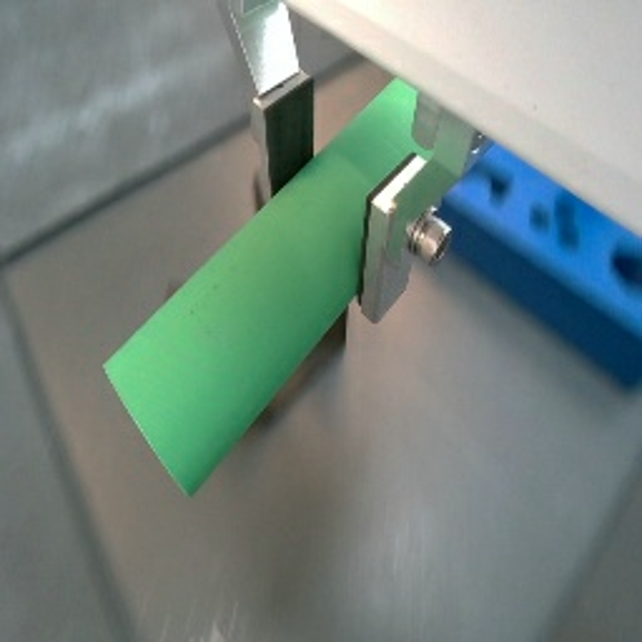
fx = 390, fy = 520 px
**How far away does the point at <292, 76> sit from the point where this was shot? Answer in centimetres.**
The point at <292, 76> sits 13.1 centimetres from the camera.

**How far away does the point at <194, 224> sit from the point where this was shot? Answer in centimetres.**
The point at <194, 224> sits 43.1 centimetres from the camera.

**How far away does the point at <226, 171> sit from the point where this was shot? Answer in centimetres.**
The point at <226, 171> sits 47.4 centimetres from the camera.

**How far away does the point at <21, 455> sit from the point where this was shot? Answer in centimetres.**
The point at <21, 455> sits 28.3 centimetres from the camera.

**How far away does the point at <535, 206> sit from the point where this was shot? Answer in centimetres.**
The point at <535, 206> sits 36.3 centimetres from the camera.

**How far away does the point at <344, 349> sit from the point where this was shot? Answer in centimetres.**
The point at <344, 349> sits 35.1 centimetres from the camera.

